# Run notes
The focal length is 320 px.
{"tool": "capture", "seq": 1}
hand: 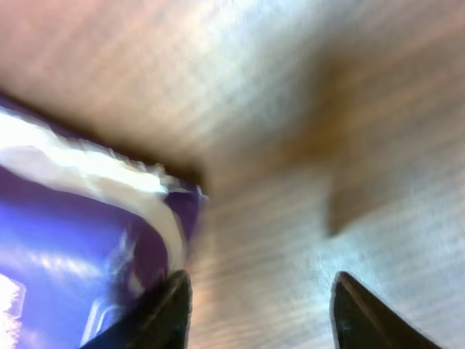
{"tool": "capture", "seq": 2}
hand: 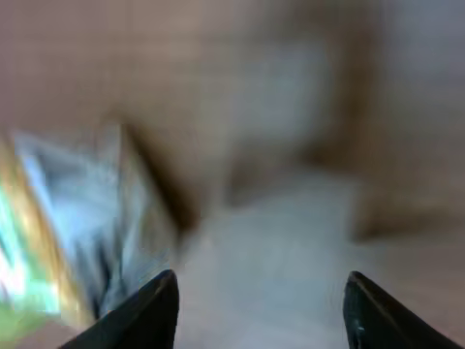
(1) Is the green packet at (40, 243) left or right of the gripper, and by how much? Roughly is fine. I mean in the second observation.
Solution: That's 10cm left.
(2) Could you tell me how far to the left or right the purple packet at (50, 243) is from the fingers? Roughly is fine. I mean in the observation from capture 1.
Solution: My estimate is 7cm left.
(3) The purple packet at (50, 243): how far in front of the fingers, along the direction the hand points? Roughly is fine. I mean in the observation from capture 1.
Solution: About 1cm along the axis.
